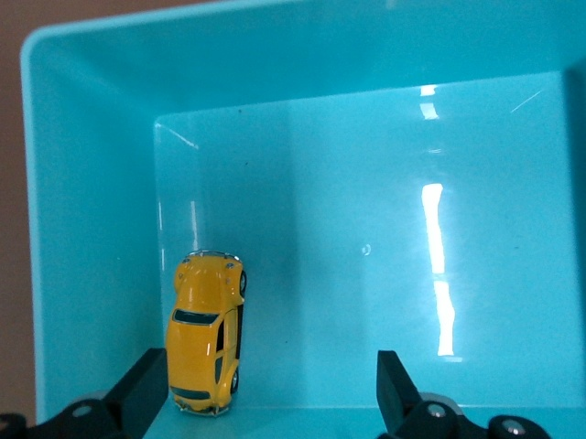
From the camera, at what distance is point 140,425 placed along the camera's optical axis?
12.5cm

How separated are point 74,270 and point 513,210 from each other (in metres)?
0.272

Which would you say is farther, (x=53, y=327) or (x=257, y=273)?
(x=257, y=273)

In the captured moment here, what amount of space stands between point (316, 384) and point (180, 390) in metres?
0.092

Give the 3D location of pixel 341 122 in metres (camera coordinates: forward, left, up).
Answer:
(0.252, -0.033, 0.072)

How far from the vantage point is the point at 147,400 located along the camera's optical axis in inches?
5.15

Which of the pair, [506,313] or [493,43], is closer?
[493,43]

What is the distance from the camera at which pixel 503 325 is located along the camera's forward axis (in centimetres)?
23.6

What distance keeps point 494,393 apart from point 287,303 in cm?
15.1

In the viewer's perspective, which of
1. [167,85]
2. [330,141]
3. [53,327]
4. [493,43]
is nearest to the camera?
[53,327]

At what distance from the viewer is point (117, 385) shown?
4.69 inches

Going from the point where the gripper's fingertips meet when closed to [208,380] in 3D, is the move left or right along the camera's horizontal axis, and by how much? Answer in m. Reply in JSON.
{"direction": "left", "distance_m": 0.045}

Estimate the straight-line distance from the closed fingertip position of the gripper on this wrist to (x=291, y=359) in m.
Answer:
0.097

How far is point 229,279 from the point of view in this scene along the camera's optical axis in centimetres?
23.9

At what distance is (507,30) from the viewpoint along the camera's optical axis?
189 millimetres

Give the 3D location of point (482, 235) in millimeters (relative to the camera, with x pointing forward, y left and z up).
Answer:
(239, -126, -8)

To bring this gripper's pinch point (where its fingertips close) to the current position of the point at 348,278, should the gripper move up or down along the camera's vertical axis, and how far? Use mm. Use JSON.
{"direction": "up", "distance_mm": 23}

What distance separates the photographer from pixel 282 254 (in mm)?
257

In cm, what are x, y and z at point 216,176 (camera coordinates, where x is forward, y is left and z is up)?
(26.4, 5.9, 3.5)

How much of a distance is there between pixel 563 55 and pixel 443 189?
0.105 metres

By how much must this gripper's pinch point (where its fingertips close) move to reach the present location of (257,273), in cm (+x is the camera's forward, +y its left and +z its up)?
(9.5, 1.7, 2.6)

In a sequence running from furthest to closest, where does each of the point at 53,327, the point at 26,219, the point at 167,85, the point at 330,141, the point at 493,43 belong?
1. the point at 26,219
2. the point at 330,141
3. the point at 167,85
4. the point at 493,43
5. the point at 53,327

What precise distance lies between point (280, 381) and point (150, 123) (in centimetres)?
21.3

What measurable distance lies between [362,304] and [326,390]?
6.6cm

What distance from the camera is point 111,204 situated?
8.78 inches

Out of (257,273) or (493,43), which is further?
(257,273)

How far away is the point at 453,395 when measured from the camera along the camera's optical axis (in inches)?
9.36
